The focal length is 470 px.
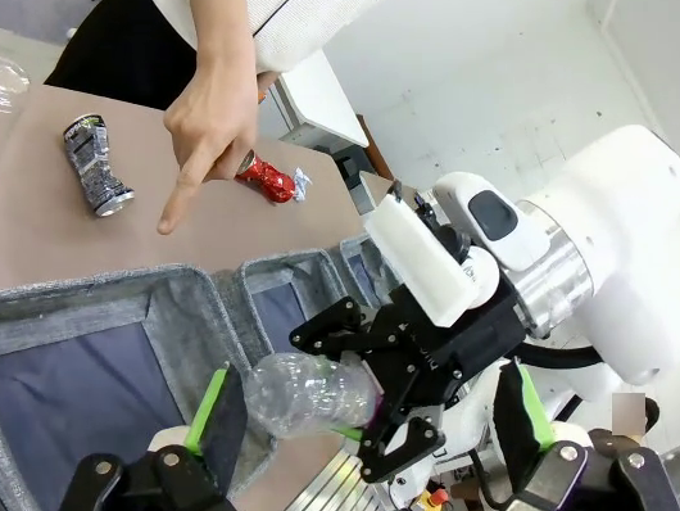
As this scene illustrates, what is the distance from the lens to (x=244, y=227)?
74.5 cm

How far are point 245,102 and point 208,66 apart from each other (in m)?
0.050

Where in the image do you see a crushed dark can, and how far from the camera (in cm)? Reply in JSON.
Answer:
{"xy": [98, 164], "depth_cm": 45.6}

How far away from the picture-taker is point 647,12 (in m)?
2.356

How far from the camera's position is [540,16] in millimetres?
3053

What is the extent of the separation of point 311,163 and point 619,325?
899 millimetres

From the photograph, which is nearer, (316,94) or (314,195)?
(314,195)

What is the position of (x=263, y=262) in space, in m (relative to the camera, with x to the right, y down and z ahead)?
(-0.101, 0.009, 0.612)

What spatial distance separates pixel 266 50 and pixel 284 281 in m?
0.383

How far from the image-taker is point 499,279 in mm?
261

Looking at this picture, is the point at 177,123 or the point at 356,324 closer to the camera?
the point at 356,324

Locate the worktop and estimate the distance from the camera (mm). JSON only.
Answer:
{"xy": [46, 242], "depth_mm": 405}

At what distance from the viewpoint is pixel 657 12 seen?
2.249 metres

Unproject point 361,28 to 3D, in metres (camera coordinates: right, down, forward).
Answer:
(0.122, -1.340, 2.533)

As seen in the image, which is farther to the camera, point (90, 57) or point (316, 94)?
point (316, 94)

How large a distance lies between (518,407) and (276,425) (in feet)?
0.599

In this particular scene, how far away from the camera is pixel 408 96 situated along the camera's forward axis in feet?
12.231

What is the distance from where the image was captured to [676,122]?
2642 mm

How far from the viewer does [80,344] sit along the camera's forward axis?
1.276 ft
